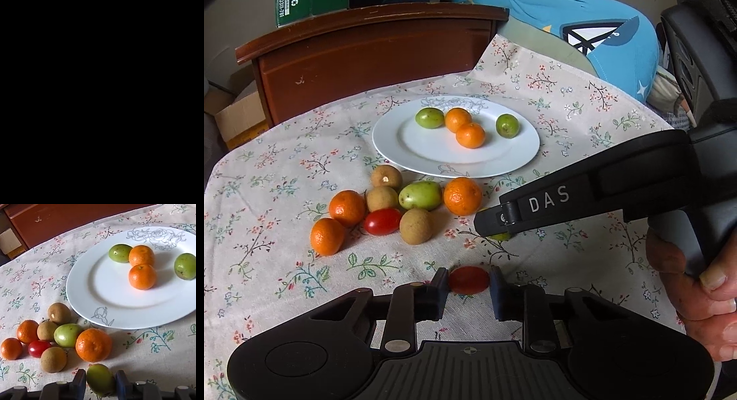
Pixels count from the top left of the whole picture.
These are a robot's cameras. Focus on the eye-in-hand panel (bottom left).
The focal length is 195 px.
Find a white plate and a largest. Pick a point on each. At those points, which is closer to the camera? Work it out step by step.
White plate: at (102, 289), depth ≈ 24.6 cm
Largest: at (93, 344), depth ≈ 17.4 cm
Compare the depths: 17.4 < 24.6
Closer to the camera: largest
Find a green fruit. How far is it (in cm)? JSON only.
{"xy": [100, 379], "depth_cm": 13.5}
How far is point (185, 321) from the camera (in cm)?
18.0
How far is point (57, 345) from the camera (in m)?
0.215
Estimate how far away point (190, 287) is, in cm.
19.2
